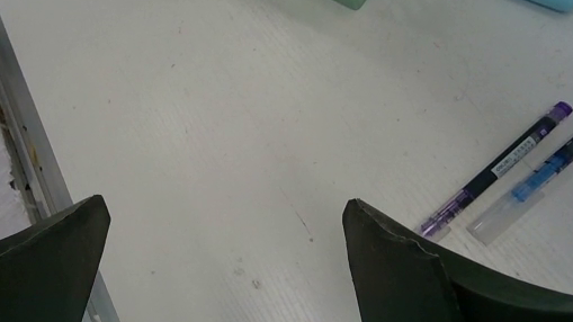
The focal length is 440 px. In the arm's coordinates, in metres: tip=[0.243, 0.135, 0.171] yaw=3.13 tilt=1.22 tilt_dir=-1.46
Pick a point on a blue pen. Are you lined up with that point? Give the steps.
Blue pen: pixel (525, 194)
Going straight down, the gripper lands at: (312, 255)
Gap right in the picture ≈ 0.128 m
Gap up in the picture ≈ 0.028 m
Picture right, in the arm's axes = (cos(yaw), sin(yaw)) = (cos(3.13), sin(3.13)) = (-1.000, 0.012)
Picture up, in the arm's axes = (-sin(yaw), cos(yaw)) = (-0.012, -1.000)
Move = gap right * picture right + gap up * picture up = 0.128 * (-1.000, 0.012) + 0.028 * (-0.012, -1.000) = (-0.128, -0.026) m
New position = tip + move = (0.243, 0.135) + (-0.128, -0.026) = (0.115, 0.109) m
Distance to move = sqrt((-0.128)^2 + (-0.026)^2) = 0.131 m
Lined up (within 0.02 m)? 0.131 >= 0.02, so no
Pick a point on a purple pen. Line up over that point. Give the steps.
Purple pen: pixel (435, 226)
Going straight down, the gripper lands at: (312, 255)
Gap right in the picture ≈ 0.077 m
Gap up in the picture ≈ 0.013 m
Picture right, in the arm's axes = (cos(yaw), sin(yaw)) = (cos(3.13), sin(3.13)) = (-1.000, 0.012)
Picture up, in the arm's axes = (-sin(yaw), cos(yaw)) = (-0.012, -1.000)
Move = gap right * picture right + gap up * picture up = 0.077 * (-1.000, 0.012) + 0.013 * (-0.012, -1.000) = (-0.077, -0.012) m
New position = tip + move = (0.243, 0.135) + (-0.077, -0.012) = (0.166, 0.123) m
Distance to move = sqrt((-0.077)^2 + (-0.012)^2) = 0.078 m
Already lined up (within 0.02 m)? 0.078 >= 0.02, so no
